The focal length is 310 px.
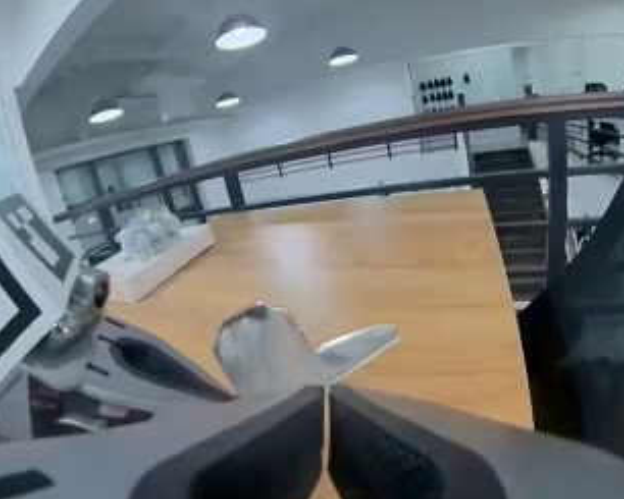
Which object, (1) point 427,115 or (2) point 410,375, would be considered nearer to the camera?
(2) point 410,375

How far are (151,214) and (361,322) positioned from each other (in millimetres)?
598

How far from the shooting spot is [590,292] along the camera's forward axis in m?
0.381

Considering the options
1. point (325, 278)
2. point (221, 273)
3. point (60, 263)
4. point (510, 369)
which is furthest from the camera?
point (221, 273)

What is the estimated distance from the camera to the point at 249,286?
58.6cm

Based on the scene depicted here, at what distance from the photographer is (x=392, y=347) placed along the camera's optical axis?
346 mm

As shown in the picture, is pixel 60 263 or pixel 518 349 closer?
pixel 60 263

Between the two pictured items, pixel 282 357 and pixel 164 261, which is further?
pixel 164 261

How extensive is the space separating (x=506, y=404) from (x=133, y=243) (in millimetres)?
770

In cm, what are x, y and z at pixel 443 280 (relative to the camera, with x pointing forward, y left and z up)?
(44.4, -20.0, -4.8)

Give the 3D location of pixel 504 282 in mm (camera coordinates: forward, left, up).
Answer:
(396, -276, -49)

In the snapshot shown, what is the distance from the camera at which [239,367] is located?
20.6 centimetres

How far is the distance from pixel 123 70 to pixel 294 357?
651.4 cm

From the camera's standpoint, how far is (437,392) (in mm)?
272

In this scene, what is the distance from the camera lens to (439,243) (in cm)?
55.6

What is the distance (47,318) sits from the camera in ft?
0.367

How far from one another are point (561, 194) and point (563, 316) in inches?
22.51

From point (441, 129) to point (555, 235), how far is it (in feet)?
1.696

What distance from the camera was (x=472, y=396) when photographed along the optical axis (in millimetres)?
256

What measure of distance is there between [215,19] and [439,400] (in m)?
5.717

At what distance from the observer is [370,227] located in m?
0.717

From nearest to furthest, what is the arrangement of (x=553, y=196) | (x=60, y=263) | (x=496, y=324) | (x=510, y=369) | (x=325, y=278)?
(x=60, y=263)
(x=510, y=369)
(x=496, y=324)
(x=325, y=278)
(x=553, y=196)

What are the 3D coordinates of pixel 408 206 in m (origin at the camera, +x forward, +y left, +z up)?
(0.786, -0.257, 0.113)
